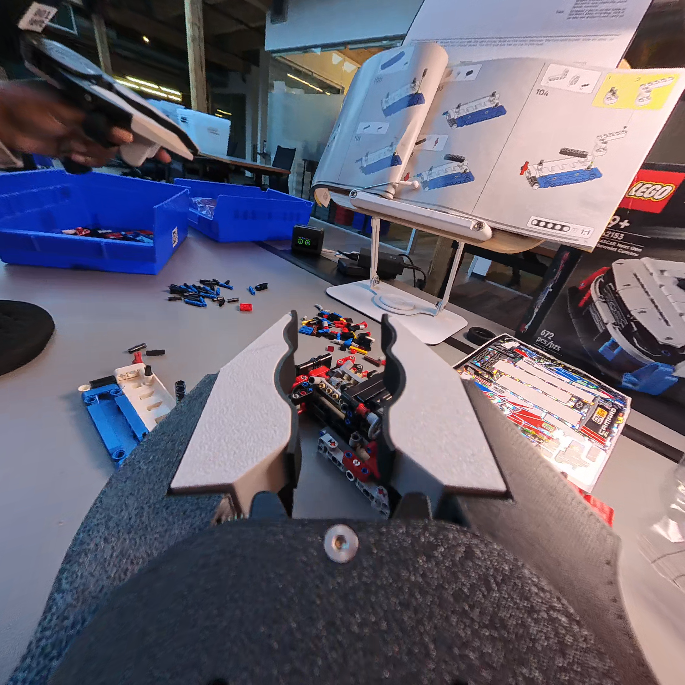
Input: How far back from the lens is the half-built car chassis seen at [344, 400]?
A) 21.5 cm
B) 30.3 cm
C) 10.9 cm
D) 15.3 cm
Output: A
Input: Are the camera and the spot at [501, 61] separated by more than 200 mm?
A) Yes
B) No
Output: A
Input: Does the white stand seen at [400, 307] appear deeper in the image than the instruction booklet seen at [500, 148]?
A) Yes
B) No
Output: A
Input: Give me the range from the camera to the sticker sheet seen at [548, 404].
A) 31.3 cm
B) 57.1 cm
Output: A
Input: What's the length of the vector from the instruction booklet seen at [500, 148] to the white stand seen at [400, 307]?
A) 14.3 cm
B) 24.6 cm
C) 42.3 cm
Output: B
